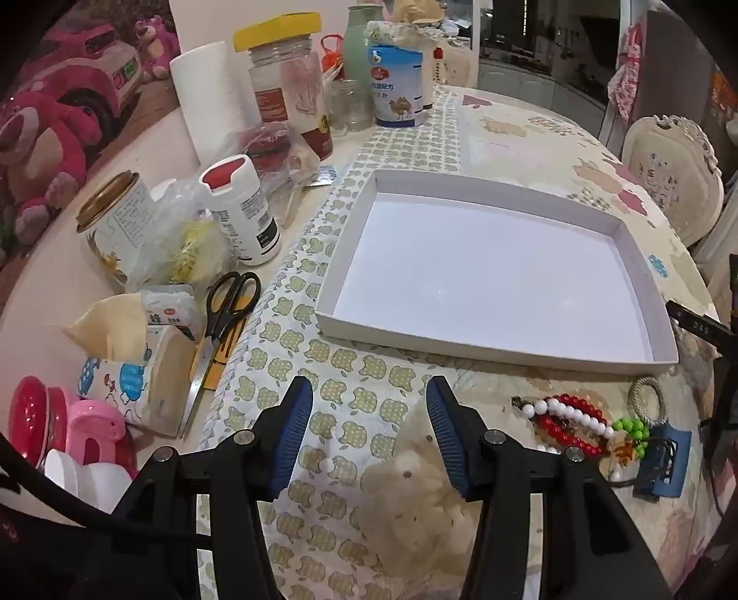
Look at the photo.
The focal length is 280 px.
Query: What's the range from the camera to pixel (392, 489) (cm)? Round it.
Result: 14 centimetres.
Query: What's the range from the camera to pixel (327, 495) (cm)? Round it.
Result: 16 centimetres.
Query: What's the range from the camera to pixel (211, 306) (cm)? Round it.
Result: 25 centimetres.
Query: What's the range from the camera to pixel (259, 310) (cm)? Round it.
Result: 24 centimetres.
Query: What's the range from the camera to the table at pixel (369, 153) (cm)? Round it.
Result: 41 centimetres.
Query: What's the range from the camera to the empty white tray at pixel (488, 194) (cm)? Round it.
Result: 29 centimetres.
